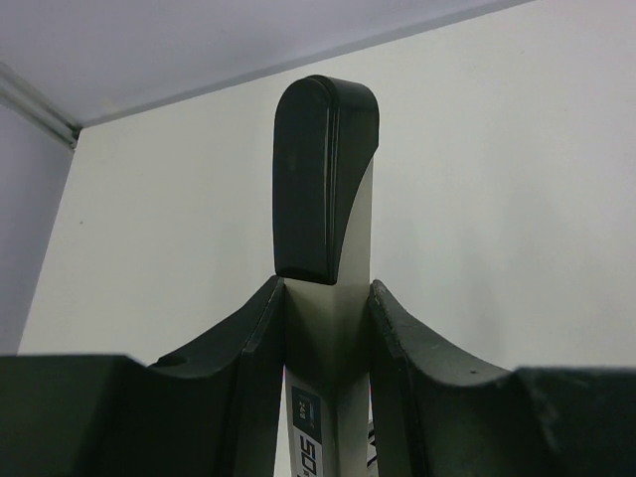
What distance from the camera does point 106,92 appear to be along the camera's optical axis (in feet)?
1.741

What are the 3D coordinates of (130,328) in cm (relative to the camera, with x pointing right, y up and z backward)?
(-19.3, -9.0, -38.8)

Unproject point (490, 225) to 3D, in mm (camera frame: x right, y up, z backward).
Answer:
(140, 12, -324)

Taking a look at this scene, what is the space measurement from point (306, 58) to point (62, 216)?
14.59 inches

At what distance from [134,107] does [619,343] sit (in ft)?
2.006

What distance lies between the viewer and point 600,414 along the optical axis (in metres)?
0.030

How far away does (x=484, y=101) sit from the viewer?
14.84 inches

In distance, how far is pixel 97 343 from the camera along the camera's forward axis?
39.2 cm

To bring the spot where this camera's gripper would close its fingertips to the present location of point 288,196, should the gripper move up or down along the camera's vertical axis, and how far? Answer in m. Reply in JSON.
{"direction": "up", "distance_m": 0.032}

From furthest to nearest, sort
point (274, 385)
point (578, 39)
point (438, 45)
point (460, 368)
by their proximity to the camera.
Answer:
point (438, 45) > point (578, 39) > point (274, 385) > point (460, 368)

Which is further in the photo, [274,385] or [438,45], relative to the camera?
[438,45]

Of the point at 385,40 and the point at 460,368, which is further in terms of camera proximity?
the point at 385,40

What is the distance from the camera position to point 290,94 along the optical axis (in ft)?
0.380

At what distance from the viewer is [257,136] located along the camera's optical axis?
1.469 ft

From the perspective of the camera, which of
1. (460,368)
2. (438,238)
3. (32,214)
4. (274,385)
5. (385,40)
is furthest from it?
(32,214)

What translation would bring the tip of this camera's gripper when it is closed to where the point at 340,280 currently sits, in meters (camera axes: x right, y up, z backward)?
(0.004, 0.007, 0.036)

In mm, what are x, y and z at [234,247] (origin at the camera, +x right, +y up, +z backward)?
(-90, -9, -392)

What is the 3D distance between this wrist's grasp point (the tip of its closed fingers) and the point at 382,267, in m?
0.194

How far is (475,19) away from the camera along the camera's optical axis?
426mm

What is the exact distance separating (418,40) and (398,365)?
1.473 feet

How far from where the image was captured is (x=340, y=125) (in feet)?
0.353

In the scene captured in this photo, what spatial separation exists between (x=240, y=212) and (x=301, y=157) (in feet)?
1.001

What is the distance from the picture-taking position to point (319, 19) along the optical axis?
452 mm

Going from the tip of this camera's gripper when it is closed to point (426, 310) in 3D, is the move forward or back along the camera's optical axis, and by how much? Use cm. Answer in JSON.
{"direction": "forward", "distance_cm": 16.1}

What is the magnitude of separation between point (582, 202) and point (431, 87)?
0.185m

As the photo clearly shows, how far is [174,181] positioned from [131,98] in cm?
18.0
